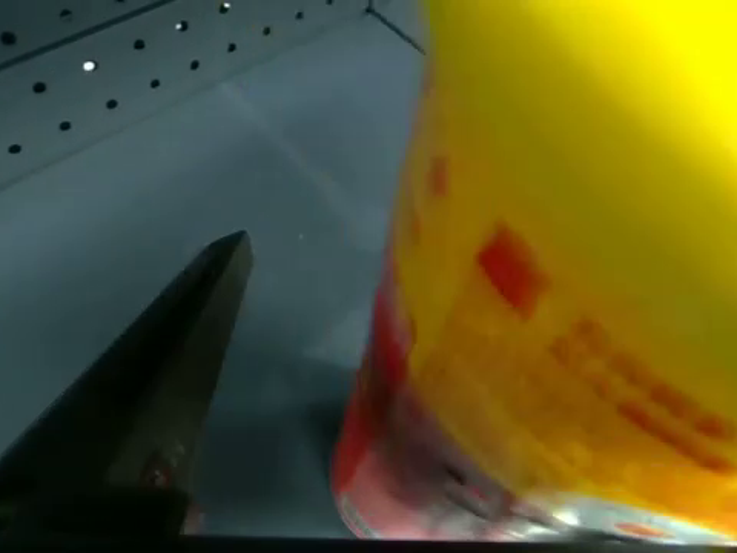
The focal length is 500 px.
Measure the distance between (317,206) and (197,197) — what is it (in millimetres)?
57

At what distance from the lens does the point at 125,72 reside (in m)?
0.252

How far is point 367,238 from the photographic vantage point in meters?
0.251

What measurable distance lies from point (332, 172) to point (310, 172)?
0.011 meters

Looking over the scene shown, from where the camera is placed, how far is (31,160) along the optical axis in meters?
0.245

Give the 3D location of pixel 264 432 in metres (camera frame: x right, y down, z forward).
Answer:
(-0.041, 0.062, 0.203)

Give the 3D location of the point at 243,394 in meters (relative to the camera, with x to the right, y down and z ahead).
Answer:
(-0.051, 0.048, 0.209)

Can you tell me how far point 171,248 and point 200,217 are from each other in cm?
2.0

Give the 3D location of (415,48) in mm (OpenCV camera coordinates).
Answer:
(29, -144, 321)

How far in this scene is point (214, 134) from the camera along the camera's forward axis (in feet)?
0.883

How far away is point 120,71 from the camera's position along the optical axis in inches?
9.86

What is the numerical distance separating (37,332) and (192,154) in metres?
0.107

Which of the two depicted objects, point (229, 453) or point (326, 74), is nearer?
point (229, 453)

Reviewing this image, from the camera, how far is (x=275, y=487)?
0.195 m

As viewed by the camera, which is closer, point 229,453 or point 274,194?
point 229,453

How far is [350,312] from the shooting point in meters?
0.230

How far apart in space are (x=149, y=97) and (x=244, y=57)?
55 mm

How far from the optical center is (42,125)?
241mm

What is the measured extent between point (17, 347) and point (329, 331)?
122 mm

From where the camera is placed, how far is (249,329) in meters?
0.223

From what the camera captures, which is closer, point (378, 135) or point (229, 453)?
point (229, 453)
